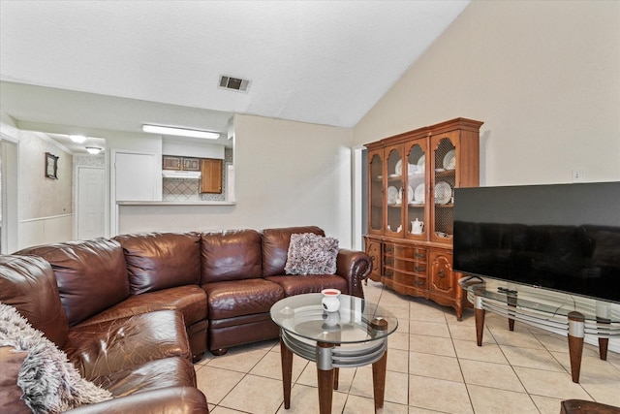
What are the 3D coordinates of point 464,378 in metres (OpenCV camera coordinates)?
(1.01, 1.12, 1.96)

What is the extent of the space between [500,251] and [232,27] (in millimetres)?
3237

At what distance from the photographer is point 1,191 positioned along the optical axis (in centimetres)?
423

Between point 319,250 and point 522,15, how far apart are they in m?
2.97

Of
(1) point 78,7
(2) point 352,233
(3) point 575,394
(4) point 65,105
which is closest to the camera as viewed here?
(3) point 575,394

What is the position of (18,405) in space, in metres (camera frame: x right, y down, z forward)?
(-0.72, 0.49, 0.74)

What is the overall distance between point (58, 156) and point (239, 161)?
13.9 feet

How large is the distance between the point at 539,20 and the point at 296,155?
10.3ft

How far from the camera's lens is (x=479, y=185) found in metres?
3.22

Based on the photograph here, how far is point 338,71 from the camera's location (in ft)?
12.7

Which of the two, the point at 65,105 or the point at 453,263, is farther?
the point at 65,105

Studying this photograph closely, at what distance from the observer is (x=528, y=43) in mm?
2830

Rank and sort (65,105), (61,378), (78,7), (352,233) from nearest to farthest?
(61,378), (78,7), (65,105), (352,233)

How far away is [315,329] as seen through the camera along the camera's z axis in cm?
158

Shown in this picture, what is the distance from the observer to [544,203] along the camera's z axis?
221 cm

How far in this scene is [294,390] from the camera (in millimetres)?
1839

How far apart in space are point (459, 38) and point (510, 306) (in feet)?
9.65

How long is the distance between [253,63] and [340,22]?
1067 mm

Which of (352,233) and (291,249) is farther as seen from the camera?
(352,233)

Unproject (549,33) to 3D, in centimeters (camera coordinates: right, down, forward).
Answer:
(213, -154, 267)

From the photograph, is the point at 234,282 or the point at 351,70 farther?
the point at 351,70

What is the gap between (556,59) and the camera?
2633 mm

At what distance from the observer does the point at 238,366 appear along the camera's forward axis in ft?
7.00
